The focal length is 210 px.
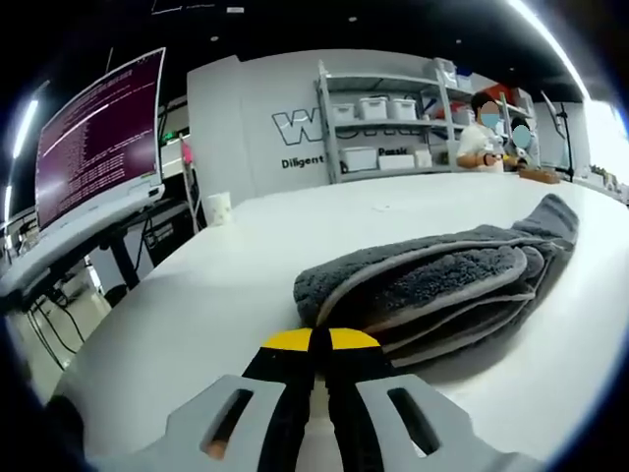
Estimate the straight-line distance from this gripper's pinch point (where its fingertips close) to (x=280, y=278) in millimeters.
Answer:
118

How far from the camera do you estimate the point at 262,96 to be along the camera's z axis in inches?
85.60

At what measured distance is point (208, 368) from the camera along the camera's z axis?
117 millimetres

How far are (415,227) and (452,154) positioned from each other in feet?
5.694

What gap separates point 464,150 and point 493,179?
621 mm

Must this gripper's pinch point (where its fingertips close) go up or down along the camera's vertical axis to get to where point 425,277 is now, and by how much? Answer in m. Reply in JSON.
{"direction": "up", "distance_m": 0.028}

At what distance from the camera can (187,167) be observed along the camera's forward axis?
6.622ft

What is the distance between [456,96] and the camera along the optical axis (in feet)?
6.631

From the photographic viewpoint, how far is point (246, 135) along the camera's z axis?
229.4cm

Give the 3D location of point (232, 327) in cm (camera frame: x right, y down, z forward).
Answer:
(-7.6, 8.2, 16.1)

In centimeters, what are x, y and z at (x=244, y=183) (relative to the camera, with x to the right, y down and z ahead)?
(-91.6, -64.7, 241.1)

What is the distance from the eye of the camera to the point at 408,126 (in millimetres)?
2400

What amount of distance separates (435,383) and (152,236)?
2.183 metres

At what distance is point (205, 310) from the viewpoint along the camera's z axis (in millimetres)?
189

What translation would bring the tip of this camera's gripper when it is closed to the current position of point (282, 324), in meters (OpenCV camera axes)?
(-0.027, 0.023, 0.038)

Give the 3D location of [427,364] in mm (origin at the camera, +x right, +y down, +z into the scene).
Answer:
(68, 80, 99)

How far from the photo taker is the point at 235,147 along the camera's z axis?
2.259 metres

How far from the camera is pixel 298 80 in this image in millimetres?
2168

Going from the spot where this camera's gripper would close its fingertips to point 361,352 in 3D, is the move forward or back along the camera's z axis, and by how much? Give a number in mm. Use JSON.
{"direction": "back", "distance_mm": 46}

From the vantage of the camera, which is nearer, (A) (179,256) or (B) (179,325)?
(B) (179,325)

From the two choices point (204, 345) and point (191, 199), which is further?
point (191, 199)

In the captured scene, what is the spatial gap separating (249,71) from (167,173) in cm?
209.4

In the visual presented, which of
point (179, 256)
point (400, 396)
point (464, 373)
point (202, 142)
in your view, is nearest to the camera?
point (400, 396)

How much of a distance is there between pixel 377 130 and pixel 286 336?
2916 mm

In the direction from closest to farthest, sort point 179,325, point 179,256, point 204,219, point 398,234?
1. point 179,325
2. point 398,234
3. point 179,256
4. point 204,219

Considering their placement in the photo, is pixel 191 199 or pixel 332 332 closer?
pixel 332 332

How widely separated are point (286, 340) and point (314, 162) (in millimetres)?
2642
